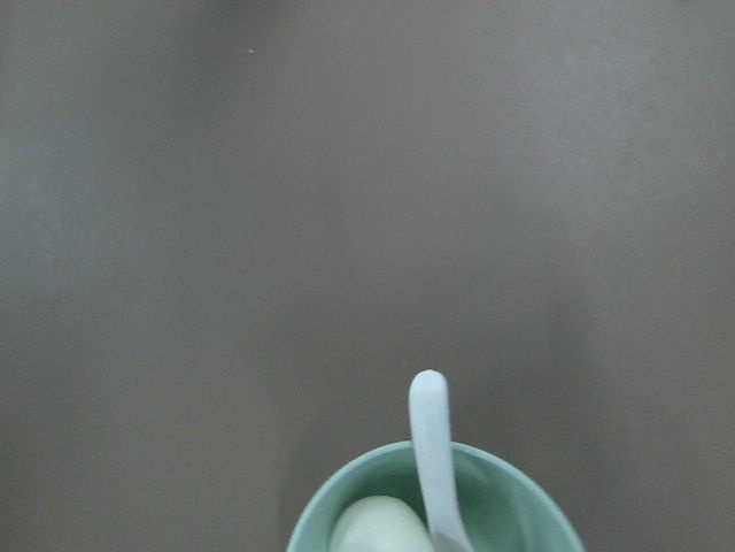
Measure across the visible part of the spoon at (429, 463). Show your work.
Physical size ≈ 1.6 cm
Edge pixels: (417, 466), (452, 460)
Apparent size = √((452 − 417)² + (466 − 460)²) = 36 px
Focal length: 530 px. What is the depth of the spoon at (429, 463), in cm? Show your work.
Depth = focal length × physical size / apparent size = 530 × 1.6 / 36 = 23.6 cm
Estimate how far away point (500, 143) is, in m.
0.32
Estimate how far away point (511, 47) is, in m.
0.34
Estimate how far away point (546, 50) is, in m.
0.33
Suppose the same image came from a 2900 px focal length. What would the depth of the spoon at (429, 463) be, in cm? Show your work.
Depth = focal length × physical size / apparent size = 2900 × 1.6 / 36 = 128.9 cm
